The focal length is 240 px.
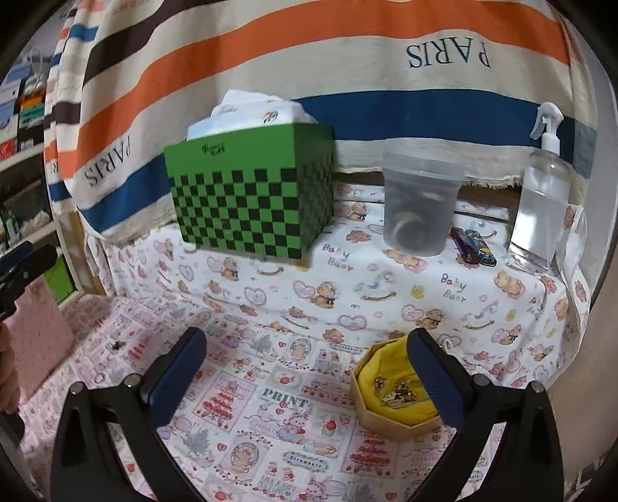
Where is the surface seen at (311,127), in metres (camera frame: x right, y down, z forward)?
(0.004, -0.130, 0.204)

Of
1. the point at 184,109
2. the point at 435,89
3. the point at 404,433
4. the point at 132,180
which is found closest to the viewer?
the point at 404,433

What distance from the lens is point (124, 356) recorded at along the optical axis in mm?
265

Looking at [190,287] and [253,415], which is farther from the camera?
[190,287]

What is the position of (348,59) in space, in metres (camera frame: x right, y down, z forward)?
(0.049, -0.239, 0.202)

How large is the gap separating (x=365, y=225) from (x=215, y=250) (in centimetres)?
20.2

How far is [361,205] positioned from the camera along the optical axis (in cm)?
32.0

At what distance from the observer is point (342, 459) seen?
167 millimetres

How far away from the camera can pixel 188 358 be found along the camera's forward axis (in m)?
0.084

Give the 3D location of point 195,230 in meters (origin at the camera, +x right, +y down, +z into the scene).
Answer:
(-0.138, -0.037, 0.267)

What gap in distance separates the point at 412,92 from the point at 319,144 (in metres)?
0.143

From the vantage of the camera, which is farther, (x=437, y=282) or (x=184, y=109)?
(x=184, y=109)

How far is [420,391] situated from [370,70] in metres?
0.375

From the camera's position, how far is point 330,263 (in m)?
0.253

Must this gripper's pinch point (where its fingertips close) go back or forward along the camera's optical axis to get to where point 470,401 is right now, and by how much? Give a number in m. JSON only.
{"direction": "back", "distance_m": 0.076}

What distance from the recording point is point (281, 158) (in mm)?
187

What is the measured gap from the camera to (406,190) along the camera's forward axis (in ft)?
0.686

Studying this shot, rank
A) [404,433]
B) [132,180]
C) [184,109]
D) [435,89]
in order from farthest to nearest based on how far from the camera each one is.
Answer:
[132,180] → [184,109] → [435,89] → [404,433]

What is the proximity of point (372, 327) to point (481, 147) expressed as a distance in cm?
25.6

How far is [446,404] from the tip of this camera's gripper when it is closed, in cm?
8.4

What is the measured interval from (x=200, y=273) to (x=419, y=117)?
0.370m

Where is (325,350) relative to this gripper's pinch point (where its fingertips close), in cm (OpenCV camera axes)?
(2.3, 8.2, 16.7)

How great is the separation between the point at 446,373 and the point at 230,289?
0.988 ft

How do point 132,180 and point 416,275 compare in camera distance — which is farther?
point 132,180

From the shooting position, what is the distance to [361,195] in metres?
0.312

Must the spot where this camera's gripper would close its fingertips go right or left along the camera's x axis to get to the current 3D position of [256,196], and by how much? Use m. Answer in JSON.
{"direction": "left", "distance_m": 0.049}

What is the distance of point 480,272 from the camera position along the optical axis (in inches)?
7.87
